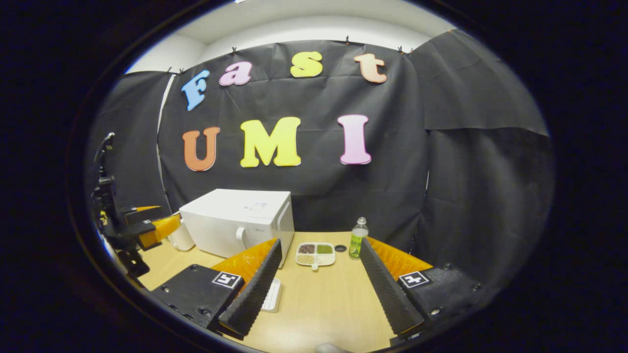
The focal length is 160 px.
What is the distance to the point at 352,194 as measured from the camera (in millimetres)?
872

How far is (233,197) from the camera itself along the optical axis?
0.646 m

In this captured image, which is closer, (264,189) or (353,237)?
(353,237)

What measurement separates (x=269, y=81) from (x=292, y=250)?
1.081 m

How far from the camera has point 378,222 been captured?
2.922 ft

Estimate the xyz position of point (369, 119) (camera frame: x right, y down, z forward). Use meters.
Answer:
(0.300, -0.381, 0.781)

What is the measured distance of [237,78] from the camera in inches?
28.77

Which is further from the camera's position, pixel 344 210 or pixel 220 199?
pixel 344 210

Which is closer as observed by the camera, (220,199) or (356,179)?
(220,199)

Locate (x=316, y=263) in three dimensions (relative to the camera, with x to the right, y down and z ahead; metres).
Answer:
(0.002, 0.375, 0.550)

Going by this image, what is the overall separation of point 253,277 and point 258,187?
88.1 centimetres

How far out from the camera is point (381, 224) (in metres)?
0.891

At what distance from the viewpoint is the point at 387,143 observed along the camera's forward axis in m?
0.797

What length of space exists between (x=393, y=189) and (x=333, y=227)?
1.457 ft

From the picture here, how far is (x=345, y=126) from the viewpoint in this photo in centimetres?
80.7

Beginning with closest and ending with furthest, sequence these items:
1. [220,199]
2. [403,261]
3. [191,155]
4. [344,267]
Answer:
[403,261], [344,267], [220,199], [191,155]

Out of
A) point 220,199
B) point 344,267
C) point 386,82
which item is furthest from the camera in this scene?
point 386,82

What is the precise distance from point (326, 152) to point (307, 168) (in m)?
0.145

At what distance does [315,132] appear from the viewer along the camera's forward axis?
2.739 ft

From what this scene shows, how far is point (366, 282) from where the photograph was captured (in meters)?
0.424

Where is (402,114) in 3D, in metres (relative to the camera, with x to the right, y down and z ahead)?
(0.509, -0.438, 0.746)

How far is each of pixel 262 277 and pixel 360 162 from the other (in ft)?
2.700

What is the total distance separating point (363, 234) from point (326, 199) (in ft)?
1.288
